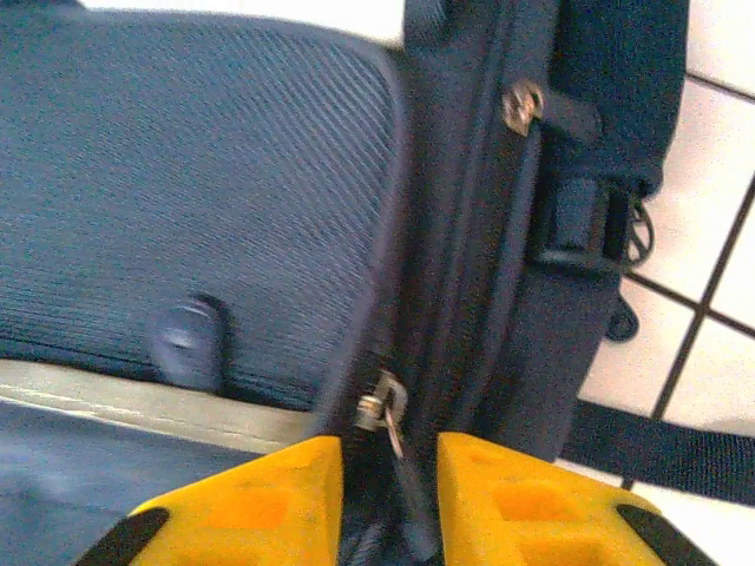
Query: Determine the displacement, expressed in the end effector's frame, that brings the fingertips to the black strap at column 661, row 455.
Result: Right: 10.1 centimetres, down: 5.7 centimetres and forward: 5.5 centimetres
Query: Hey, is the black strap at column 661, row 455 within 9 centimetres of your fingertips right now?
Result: No
